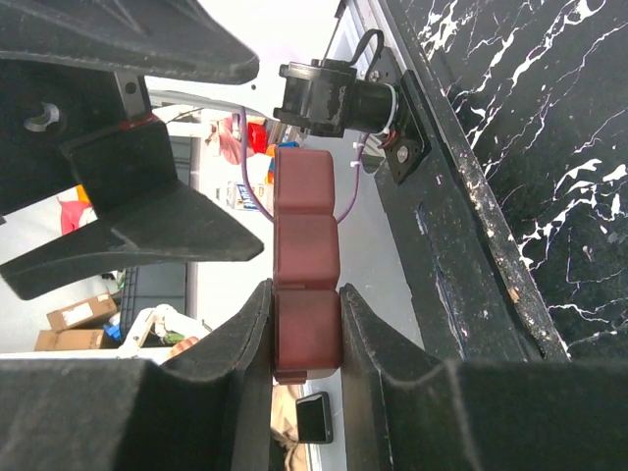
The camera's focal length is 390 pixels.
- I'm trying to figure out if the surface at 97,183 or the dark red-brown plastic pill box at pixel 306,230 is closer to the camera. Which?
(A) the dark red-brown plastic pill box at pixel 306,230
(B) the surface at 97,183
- A
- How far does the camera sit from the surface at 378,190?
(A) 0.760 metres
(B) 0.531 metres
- B
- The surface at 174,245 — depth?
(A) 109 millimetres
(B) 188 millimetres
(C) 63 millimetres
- B
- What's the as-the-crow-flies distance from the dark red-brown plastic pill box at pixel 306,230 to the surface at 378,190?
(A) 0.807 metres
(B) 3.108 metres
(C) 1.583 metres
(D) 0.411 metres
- D
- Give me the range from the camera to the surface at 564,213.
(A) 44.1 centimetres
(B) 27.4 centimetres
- B
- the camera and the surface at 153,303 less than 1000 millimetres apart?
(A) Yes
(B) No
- B
